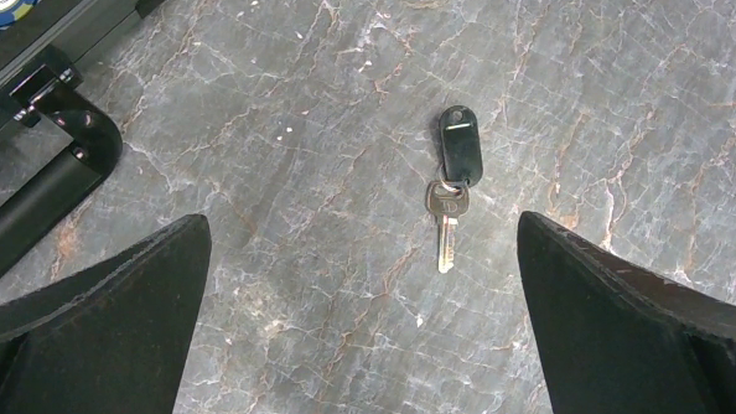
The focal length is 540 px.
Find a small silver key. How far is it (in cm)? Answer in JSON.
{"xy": [449, 195], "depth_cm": 31.2}
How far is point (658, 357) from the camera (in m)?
0.077
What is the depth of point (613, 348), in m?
0.091
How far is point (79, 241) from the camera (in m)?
0.290
